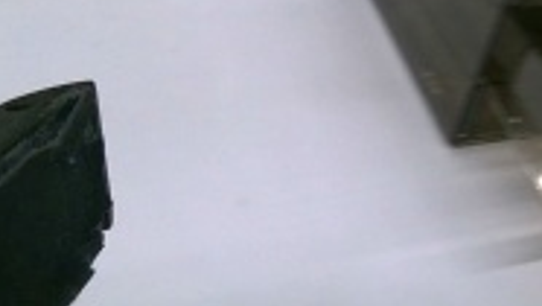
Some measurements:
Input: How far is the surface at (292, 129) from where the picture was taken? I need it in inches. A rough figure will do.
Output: I'd say 10 in.
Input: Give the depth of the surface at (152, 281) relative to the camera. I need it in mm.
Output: Its depth is about 214 mm.
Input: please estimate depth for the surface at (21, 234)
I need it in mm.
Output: 76 mm or so.
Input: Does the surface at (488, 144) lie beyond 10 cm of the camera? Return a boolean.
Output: True
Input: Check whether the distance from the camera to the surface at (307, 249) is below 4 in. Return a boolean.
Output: False
